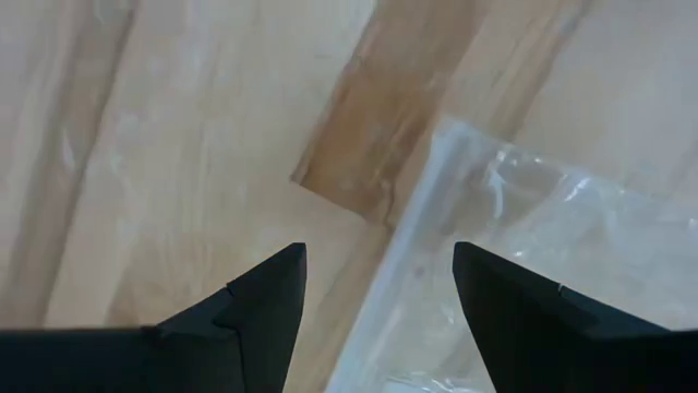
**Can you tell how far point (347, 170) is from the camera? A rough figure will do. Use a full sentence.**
The depth of point (347, 170) is 13 centimetres.

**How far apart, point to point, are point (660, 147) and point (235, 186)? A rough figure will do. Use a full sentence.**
The 3D distance between point (660, 147) and point (235, 186) comes to 15 centimetres.

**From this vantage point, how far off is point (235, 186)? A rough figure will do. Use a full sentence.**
The estimated depth of point (235, 186) from the camera is 13 centimetres.

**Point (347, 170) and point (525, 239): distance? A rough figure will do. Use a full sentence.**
The actual distance between point (347, 170) and point (525, 239) is close to 7 centimetres.

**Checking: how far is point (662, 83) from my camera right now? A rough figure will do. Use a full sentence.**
Seen from the camera, point (662, 83) lies at a depth of 11 centimetres.

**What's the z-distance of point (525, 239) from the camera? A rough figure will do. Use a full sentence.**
In camera coordinates, point (525, 239) has a depth of 13 centimetres.

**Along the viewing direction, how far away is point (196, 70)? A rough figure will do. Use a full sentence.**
In this image, the depth of point (196, 70) is roughly 12 centimetres.

